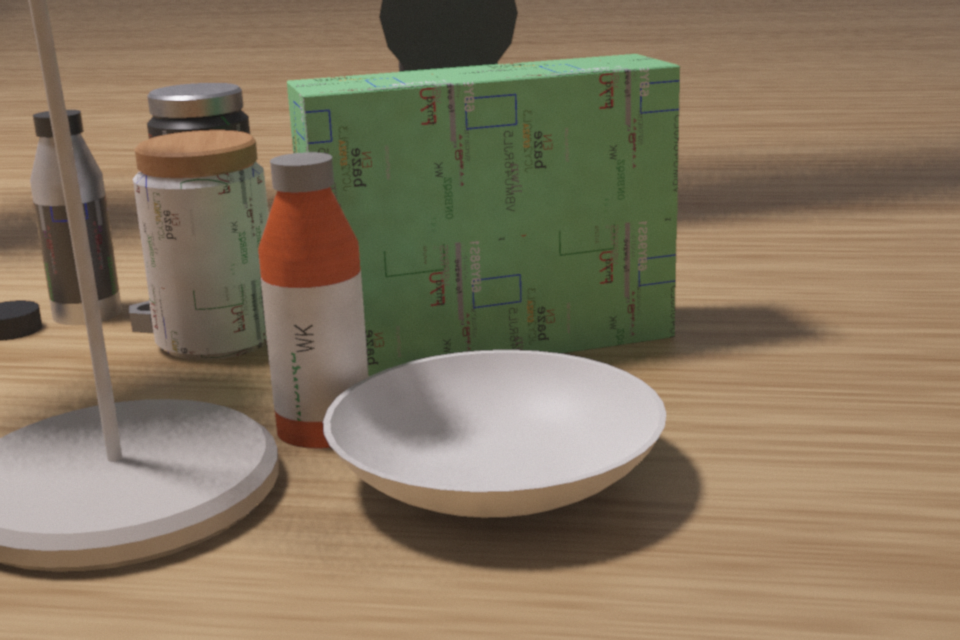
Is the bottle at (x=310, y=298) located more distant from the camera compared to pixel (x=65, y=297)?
no
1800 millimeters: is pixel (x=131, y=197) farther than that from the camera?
no
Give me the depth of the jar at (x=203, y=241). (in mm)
That's 700 millimeters.
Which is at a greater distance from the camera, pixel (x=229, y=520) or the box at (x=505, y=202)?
The box at (x=505, y=202) is the farther one.
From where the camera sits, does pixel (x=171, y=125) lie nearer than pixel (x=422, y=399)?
no
